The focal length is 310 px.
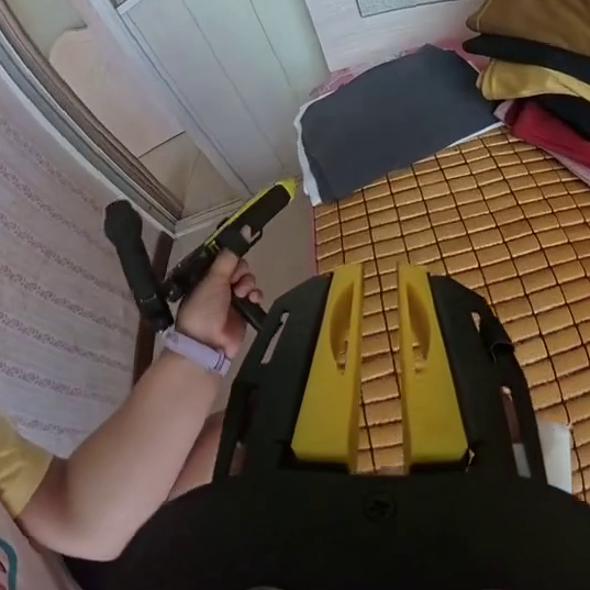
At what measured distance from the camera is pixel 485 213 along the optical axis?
431 millimetres

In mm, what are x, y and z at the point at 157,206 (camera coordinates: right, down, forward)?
(-797, -472, 1662)

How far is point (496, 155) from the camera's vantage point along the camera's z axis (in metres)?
0.449

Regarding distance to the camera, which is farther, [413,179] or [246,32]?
[246,32]

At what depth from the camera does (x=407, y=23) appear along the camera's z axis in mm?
532

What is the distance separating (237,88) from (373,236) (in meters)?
0.837

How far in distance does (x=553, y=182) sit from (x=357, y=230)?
36.9cm

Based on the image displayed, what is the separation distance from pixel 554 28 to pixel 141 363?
1810mm

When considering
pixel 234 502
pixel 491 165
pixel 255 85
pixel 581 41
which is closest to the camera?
pixel 234 502

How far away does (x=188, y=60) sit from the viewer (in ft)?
2.827

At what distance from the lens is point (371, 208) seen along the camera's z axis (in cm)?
53.6

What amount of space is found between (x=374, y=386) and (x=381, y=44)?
0.784 meters

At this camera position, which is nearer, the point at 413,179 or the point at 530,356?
the point at 530,356

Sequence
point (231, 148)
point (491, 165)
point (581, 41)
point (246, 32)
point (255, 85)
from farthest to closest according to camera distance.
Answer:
1. point (231, 148)
2. point (255, 85)
3. point (246, 32)
4. point (491, 165)
5. point (581, 41)

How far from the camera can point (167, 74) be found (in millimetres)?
906

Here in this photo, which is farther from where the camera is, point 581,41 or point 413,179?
point 413,179

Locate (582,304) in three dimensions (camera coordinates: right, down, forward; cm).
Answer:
(40.7, 2.6, 31.2)

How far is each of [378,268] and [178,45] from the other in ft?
3.283

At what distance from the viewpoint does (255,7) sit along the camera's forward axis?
65.7 centimetres

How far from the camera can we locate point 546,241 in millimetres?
364

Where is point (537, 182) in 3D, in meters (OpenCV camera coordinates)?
(0.409, -0.192, 0.391)

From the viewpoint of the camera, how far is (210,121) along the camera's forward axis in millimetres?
1104

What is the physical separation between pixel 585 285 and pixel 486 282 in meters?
0.161
